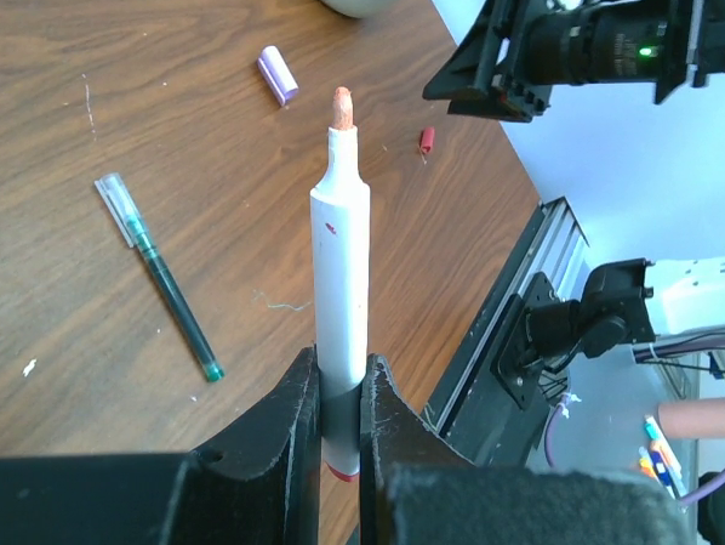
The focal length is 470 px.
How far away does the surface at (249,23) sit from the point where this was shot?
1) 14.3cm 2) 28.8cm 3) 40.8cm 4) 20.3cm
3

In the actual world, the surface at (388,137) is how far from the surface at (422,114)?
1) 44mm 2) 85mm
2

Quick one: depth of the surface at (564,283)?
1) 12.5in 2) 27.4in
2

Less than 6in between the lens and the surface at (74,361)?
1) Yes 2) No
2

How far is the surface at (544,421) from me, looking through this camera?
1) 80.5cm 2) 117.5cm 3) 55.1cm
3

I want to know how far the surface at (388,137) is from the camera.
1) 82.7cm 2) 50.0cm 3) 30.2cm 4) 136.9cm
2

